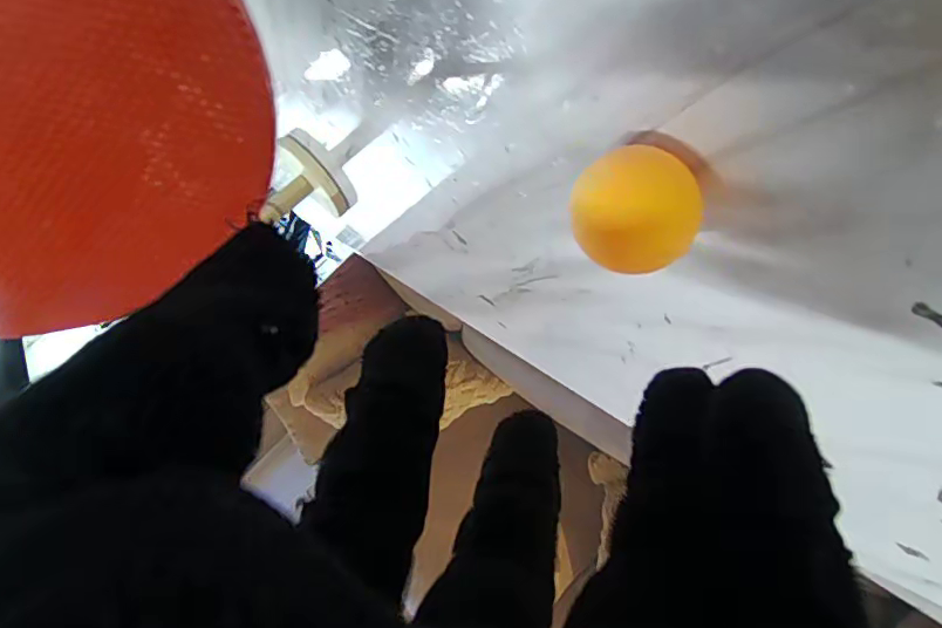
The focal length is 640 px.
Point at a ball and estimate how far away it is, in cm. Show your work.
Position in the image: (634, 198)
Endpoints: (581, 247), (693, 173)
Span in the image = sqrt((693 - 581)**2 + (247 - 173)**2) = 134 px
Real span ~ 3.8 cm
Depth = focal length * real span / span in the image = 640 * 3.8 / 134 = 18.1 cm
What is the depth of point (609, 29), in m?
0.179
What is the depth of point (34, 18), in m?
0.133
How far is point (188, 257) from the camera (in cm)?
17.4
